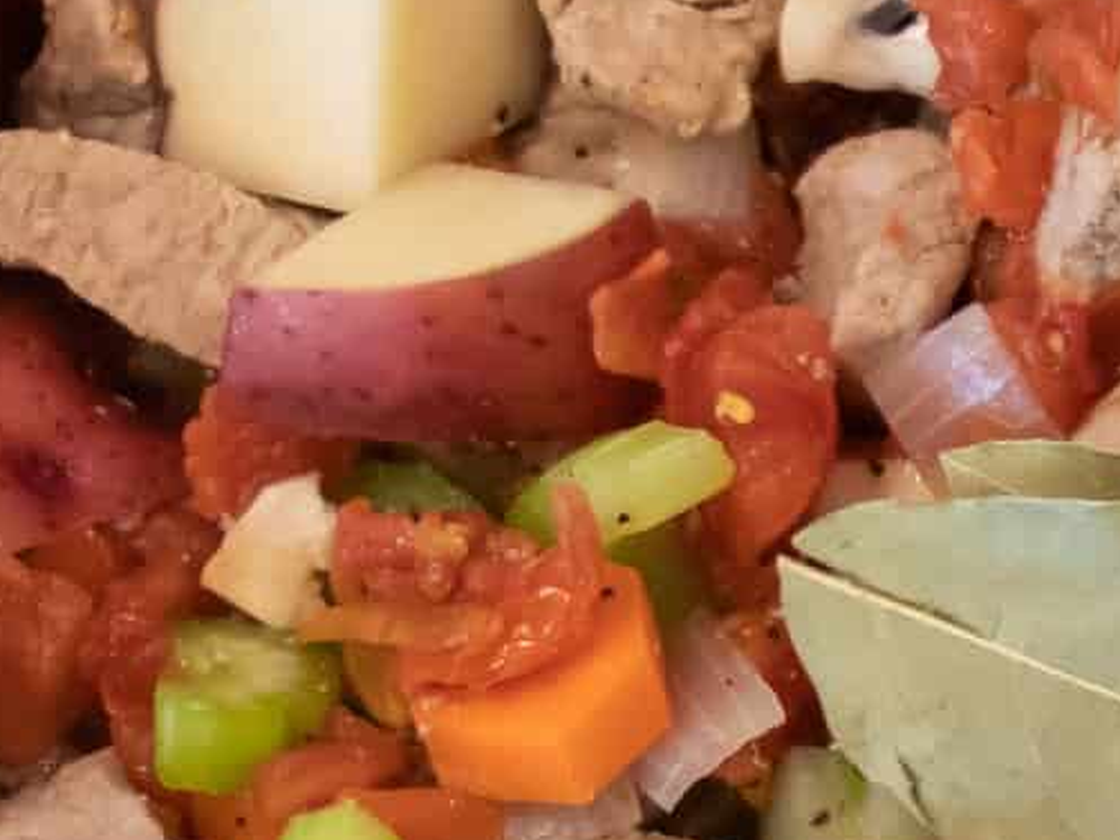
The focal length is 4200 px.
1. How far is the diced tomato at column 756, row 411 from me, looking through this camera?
39.0 centimetres.
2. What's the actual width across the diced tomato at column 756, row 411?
1.6 centimetres.
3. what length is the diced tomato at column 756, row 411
2.6 centimetres.
